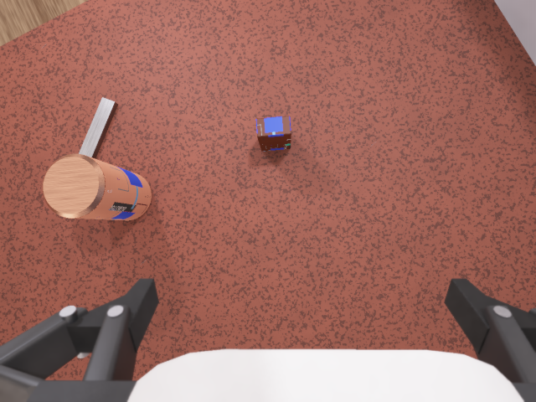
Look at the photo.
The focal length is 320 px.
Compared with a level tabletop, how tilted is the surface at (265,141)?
Around 90 degrees
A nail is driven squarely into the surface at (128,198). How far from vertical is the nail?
Around 90 degrees
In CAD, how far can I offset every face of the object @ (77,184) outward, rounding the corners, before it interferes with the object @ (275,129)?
Around 6 in
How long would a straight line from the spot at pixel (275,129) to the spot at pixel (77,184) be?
Around 8 in
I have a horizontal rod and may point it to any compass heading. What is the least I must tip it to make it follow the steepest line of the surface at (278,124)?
Around 0 degrees
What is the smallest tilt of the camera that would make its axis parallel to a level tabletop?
Around 84 degrees
